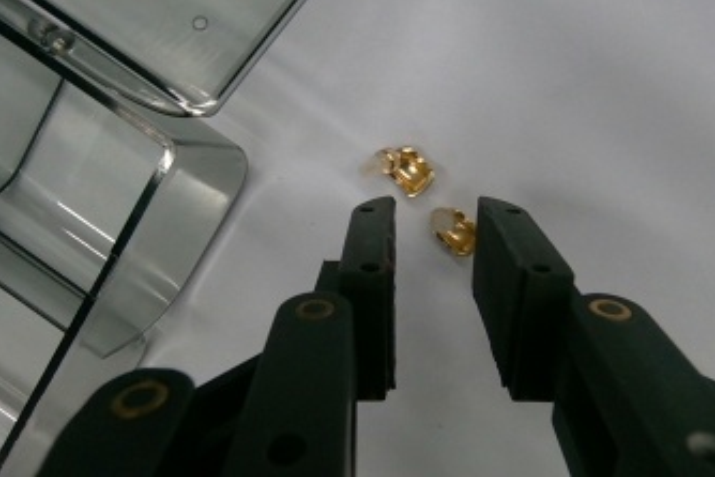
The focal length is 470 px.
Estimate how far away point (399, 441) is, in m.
0.136
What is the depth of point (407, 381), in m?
0.134
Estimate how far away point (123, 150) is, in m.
0.133
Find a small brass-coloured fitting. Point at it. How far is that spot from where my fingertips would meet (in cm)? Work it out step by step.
Where the fingertips would meet: at (434, 247), depth ≈ 11.2 cm
Small brass-coloured fitting: at (452, 227), depth ≈ 12.3 cm
Forward = object depth − fingertip depth = 12.3 − 11.2 = 1.1 cm
Right of the fingertips ≈ 0.6 cm
Down from the fingertips ≈ -0.4 cm
Distance = √(forward² + right² + down²) = √(1.1² + 0.6² + (-0.4)²) = 1.3 cm
